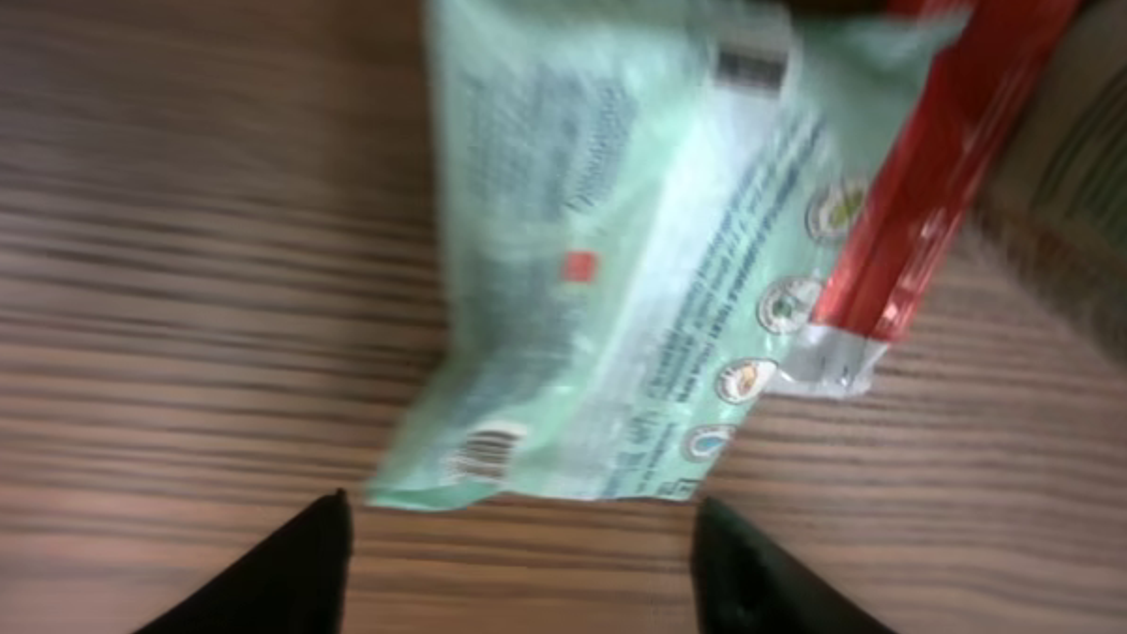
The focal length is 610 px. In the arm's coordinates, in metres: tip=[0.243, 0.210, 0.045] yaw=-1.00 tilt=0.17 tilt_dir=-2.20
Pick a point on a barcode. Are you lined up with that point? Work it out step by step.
Barcode: at (749, 68)
Where the gripper would land: (512, 397)
Error right in the picture ≈ 0.032 m
Error up in the picture ≈ 0.063 m
Picture right, in the arm's axes = (cos(yaw), sin(yaw)) = (cos(-1.00), sin(-1.00)) = (0.540, -0.841)
Picture up, in the arm's axes = (-sin(yaw), cos(yaw)) = (0.841, 0.540)
Move = error right × picture right + error up × picture up = 0.032 × (0.540, -0.841) + 0.063 × (0.841, 0.540) = (0.070, 0.007) m
Target = tip + move = (0.243, 0.210) + (0.070, 0.007) = (0.313, 0.217) m
Length of the move = √(0.070² + 0.007²) = 0.070 m
Lined up (within 0.02 m)? 0.070 ≥ 0.02, so no
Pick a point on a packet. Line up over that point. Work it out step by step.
Packet: at (670, 119)
Where the gripper would land: (512, 397)
Error right in the picture ≈ 0.022 m
Error up in the picture ≈ 0.056 m
Picture right, in the arm's axes = (cos(yaw), sin(yaw)) = (cos(-1.00), sin(-1.00)) = (0.540, -0.841)
Picture up, in the arm's axes = (-sin(yaw), cos(yaw)) = (0.841, 0.540)
Move = error right × picture right + error up × picture up = 0.022 × (0.540, -0.841) + 0.056 × (0.841, 0.540) = (0.059, 0.012) m
Target = tip + move = (0.243, 0.210) + (0.059, 0.012) = (0.302, 0.222) m
Length of the move = √(0.059² + 0.012²) = 0.060 m
Lined up already (within 0.02 m)? 0.060 ≥ 0.02, so no
